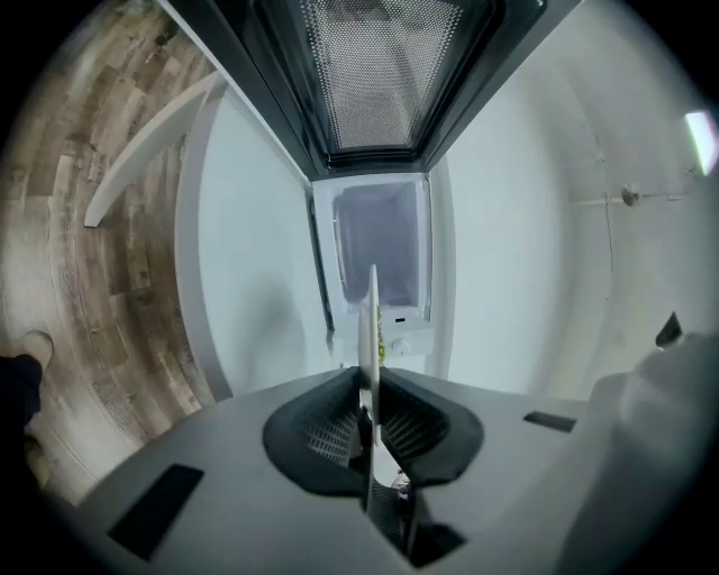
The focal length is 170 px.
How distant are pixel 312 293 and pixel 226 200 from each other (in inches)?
9.44

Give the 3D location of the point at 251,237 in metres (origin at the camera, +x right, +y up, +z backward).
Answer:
(-0.106, 0.048, -0.142)

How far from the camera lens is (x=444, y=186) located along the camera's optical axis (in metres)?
1.004

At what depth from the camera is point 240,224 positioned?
0.126 metres

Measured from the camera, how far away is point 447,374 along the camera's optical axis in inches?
49.35

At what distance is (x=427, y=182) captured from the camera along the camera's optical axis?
0.301 m

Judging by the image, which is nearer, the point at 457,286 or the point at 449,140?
the point at 449,140

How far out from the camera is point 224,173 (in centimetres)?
9.8

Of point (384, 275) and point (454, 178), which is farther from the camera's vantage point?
point (454, 178)

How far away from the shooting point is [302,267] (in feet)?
0.941

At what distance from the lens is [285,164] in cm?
21.2

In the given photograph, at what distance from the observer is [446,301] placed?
1206 mm

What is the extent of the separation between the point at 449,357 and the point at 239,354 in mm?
1454

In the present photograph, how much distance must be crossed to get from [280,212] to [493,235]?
1.353 meters

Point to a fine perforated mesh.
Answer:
(376, 69)

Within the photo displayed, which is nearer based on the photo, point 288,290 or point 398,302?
point 288,290

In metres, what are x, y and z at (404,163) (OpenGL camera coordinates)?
(0.073, 0.215, -0.250)

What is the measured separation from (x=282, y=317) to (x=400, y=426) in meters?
0.174
